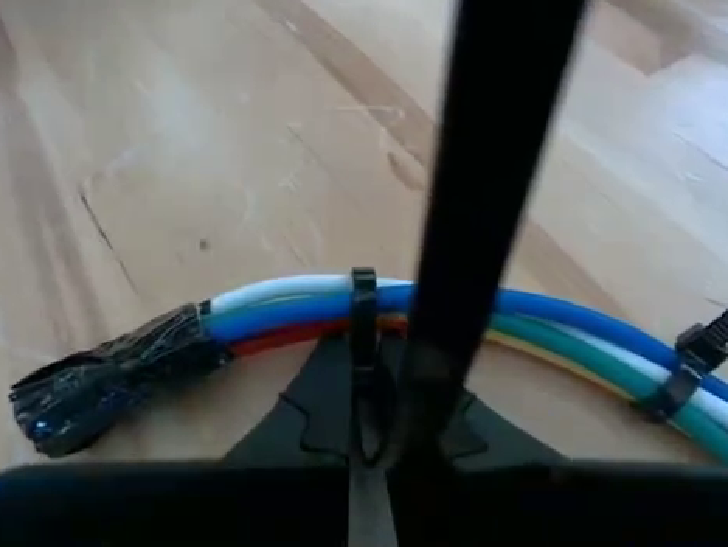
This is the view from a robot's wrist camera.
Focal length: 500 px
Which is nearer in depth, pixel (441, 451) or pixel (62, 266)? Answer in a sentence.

Pixel (441, 451) and pixel (62, 266) differ in depth, and the closer of them is pixel (441, 451).

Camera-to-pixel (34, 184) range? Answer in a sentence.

The estimated depth of pixel (34, 184) from the camera is 13.5cm.

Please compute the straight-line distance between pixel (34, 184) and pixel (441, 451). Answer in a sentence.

Taking depth into account, pixel (34, 184) and pixel (441, 451) are 13.5cm apart.

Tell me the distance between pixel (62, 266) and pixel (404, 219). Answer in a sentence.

The distance separating pixel (62, 266) and pixel (404, 219) is roughly 8.9cm.

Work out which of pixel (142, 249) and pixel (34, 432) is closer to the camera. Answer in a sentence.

Measured from the camera, the closer of pixel (142, 249) and pixel (34, 432) is pixel (34, 432).

